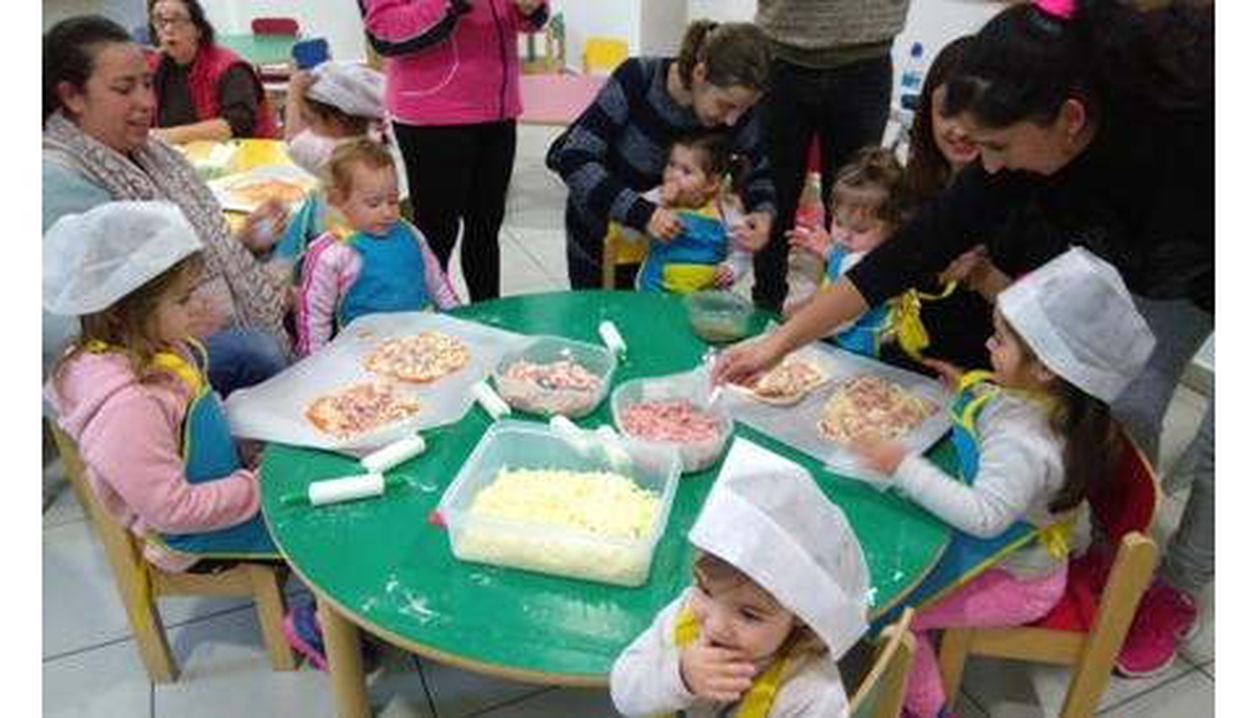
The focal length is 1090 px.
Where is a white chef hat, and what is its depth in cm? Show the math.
Location: (786, 541)
Opposite edges: (724, 467), (862, 632)
Size in pixels = √((862 - 724)² + (632 - 467)²) = 215 px
True size ≈ 24.7 cm
Depth = focal length · true size / size in pixels = 1090 · 24.7 / 215 = 125.2 cm
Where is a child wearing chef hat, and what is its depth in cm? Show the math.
Location: (147, 386)
Opposite edges: (95, 208), (197, 562)
Size in pixels = √((197 - 95)² + (562 - 208)²) = 368 px
True size ≈ 59.5 cm
Depth = focal length · true size / size in pixels = 1090 · 59.5 / 368 = 176.2 cm
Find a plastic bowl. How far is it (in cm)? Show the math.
Location: (551, 535)
Opposite edges: (441, 501), (671, 509)
Size in pixels = √((671 - 441)² + (509 - 501)²) = 230 px
True size ≈ 32.3 cm
Depth = focal length · true size / size in pixels = 1090 · 32.3 / 230 = 153.1 cm
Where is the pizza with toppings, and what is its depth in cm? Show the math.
Location: (360, 407)
Opposite edges: (307, 417), (415, 399)
Size in pixels = √((415 - 307)² + (417 - 399)²) = 109 px
True size ≈ 18.5 cm
Depth = focal length · true size / size in pixels = 1090 · 18.5 / 109 = 185.0 cm
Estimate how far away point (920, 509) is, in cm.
167.4
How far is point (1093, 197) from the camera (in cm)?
184.1
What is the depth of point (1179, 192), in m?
1.77
